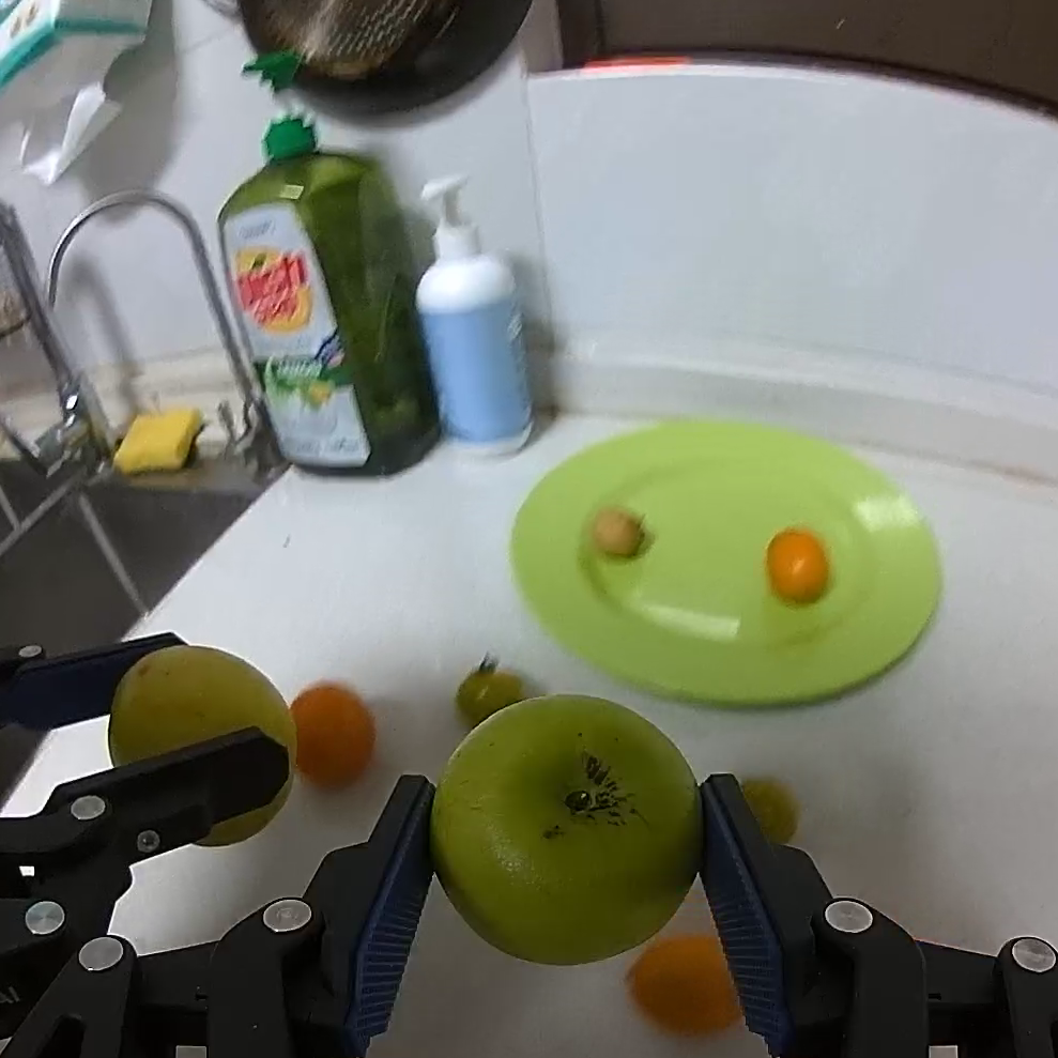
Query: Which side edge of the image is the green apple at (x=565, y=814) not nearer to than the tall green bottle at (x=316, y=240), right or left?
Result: left
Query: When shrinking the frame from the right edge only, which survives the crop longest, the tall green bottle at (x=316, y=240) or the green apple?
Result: the tall green bottle
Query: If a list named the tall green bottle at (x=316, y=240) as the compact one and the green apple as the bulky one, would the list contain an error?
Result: yes
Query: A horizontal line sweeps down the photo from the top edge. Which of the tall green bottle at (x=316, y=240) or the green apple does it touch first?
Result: the tall green bottle
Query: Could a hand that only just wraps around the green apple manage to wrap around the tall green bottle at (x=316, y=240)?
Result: no
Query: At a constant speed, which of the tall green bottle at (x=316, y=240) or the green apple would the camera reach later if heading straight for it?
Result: the tall green bottle
